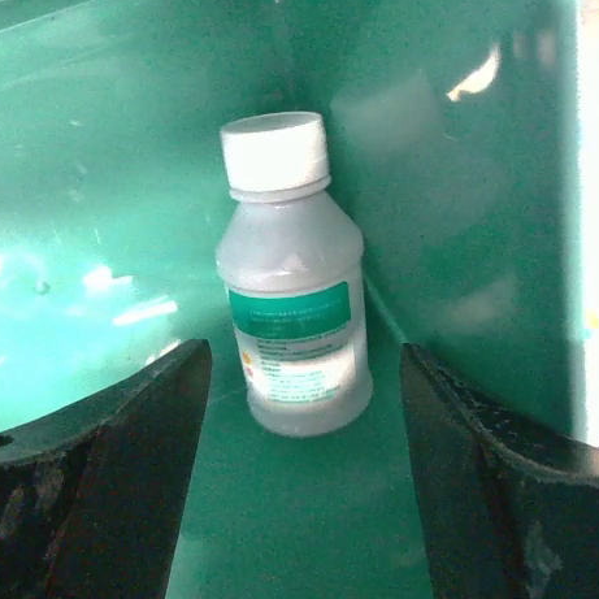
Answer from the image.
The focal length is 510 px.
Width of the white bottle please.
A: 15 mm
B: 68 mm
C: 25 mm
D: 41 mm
D: 41 mm
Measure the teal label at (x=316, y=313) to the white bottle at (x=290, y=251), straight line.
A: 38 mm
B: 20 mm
B: 20 mm
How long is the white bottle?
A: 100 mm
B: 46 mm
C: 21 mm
A: 100 mm
